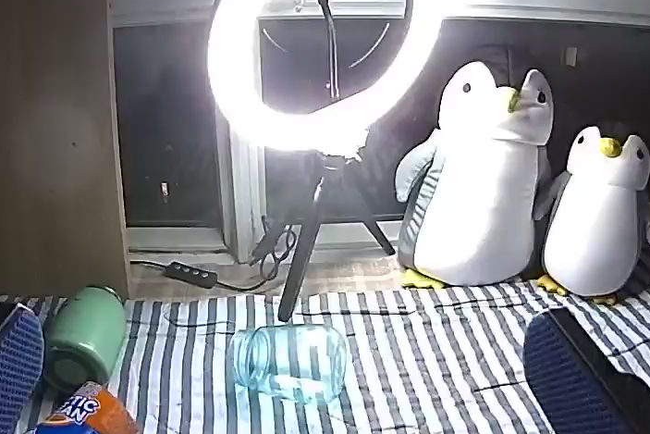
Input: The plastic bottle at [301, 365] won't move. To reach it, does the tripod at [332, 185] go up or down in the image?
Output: down
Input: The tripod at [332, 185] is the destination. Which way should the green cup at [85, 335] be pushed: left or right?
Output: right
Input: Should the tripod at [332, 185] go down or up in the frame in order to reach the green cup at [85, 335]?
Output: down
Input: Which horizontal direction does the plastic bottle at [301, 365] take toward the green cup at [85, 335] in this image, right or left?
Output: left
